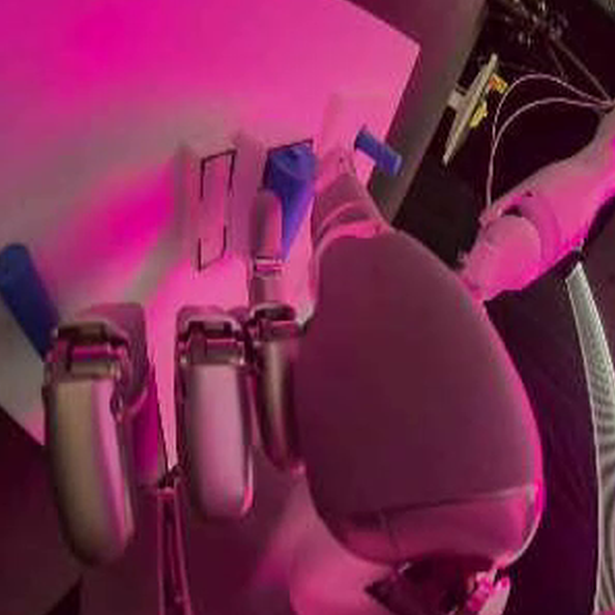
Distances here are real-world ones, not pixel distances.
The distance from pixel (195, 65) to pixel (243, 174) is 4.8 cm.
The distance from pixel (373, 71) to pixel (139, 27) is 19.2 cm.
The distance from pixel (125, 15) to pixel (282, 104) is 9.5 cm.
